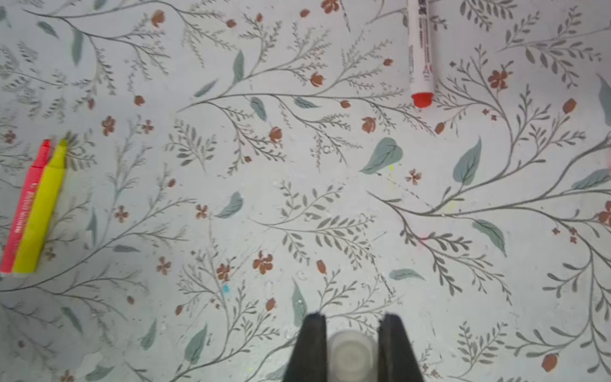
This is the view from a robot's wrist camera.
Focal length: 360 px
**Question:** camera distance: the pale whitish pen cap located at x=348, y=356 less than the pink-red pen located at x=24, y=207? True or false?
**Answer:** True

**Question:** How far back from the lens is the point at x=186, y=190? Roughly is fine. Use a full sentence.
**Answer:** The z-distance from the camera to the point at x=186, y=190 is 33 centimeters.

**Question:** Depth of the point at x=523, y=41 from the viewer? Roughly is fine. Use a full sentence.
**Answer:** The camera is separated from the point at x=523, y=41 by 22 centimeters.

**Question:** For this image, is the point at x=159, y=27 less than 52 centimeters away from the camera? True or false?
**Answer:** True

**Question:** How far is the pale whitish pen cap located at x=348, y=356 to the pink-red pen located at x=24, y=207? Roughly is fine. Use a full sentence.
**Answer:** In the real scene, the pale whitish pen cap located at x=348, y=356 and the pink-red pen located at x=24, y=207 are separated by 39 centimeters, point to point.

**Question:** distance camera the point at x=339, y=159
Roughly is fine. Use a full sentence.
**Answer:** Along the camera's viewing axis, the point at x=339, y=159 is 28 centimeters out.

